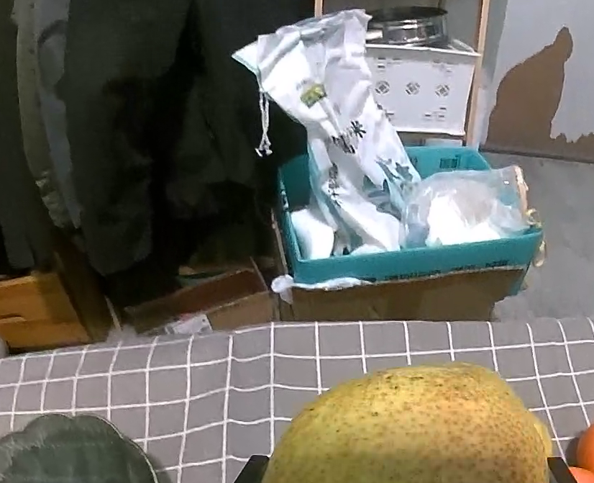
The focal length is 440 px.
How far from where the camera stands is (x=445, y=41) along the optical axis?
79.7cm

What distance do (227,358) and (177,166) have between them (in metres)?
0.381

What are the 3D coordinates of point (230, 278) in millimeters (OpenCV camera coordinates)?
(-129, 67, 850)

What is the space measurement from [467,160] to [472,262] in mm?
267

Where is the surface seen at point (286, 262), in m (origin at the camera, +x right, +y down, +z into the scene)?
(-0.014, 0.028, 0.598)

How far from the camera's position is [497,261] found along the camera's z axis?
568mm

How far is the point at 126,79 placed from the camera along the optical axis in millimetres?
492

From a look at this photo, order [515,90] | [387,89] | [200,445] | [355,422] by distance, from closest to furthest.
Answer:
1. [355,422]
2. [200,445]
3. [387,89]
4. [515,90]

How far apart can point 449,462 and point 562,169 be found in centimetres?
185.1

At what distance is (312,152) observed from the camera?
0.572m

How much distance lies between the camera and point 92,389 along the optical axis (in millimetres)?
373

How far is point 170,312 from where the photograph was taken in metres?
0.819

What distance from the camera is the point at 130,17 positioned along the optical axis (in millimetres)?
474

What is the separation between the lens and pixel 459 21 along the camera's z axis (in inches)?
37.32

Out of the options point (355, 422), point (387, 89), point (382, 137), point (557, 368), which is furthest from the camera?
point (387, 89)

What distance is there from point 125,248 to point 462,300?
49.2 cm

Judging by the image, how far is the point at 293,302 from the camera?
1.880 feet

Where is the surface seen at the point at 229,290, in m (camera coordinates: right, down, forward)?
(-0.129, 0.089, 0.837)

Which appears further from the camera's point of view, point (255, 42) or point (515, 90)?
point (515, 90)

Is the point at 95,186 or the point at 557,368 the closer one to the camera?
the point at 557,368

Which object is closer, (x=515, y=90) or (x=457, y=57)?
(x=457, y=57)

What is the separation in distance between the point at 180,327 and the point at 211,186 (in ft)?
0.809

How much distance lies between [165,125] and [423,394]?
60.4 centimetres
